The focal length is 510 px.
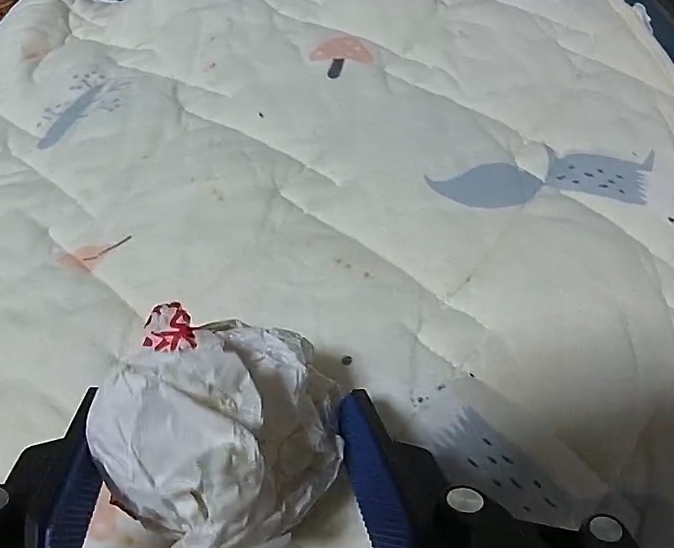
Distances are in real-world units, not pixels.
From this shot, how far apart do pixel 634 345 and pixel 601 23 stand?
170 mm

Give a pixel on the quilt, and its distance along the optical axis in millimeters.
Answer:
(304,169), 183 millimeters

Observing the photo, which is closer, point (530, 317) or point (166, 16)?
point (530, 317)

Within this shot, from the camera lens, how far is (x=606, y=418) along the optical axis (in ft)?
0.41

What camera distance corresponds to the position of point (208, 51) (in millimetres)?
230

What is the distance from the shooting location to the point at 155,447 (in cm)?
8.7

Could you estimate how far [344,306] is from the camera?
0.494 feet

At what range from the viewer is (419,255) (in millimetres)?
158

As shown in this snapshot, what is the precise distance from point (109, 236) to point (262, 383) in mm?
104

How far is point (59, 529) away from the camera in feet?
0.22

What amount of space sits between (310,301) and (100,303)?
71 mm

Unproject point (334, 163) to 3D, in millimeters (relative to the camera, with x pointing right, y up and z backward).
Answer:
(0, 40, -183)

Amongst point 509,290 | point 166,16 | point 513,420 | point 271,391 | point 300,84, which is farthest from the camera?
point 166,16

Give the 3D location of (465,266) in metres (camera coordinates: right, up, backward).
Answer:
(0.040, 0.002, -0.155)

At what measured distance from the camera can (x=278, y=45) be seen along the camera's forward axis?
0.739 feet

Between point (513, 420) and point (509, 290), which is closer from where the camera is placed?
point (513, 420)

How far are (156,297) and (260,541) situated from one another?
0.09 metres

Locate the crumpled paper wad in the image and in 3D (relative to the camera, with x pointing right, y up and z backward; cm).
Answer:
[222,441], at (-2.0, -3.1, -8.8)

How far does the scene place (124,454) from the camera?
0.09 m
